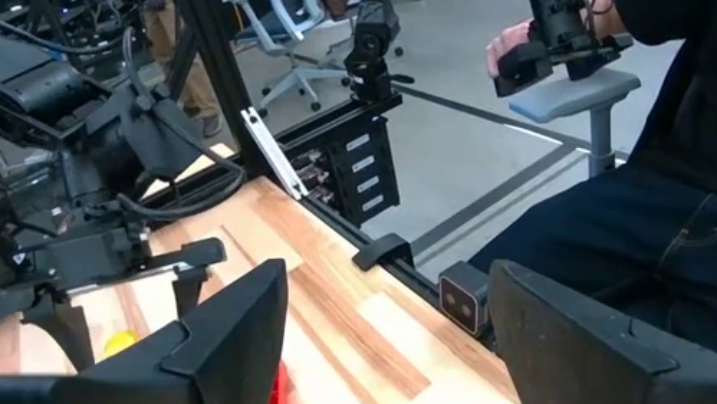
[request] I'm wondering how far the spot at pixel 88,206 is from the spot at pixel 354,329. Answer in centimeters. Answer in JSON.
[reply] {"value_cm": 24.8}
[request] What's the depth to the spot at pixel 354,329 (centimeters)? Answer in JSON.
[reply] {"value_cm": 43.2}
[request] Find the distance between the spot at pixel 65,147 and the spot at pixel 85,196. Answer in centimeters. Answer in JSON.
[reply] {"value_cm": 4.0}
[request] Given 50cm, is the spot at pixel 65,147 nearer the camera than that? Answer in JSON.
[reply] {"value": true}
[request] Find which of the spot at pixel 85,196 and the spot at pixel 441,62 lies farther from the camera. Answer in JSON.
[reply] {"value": "spot at pixel 441,62"}
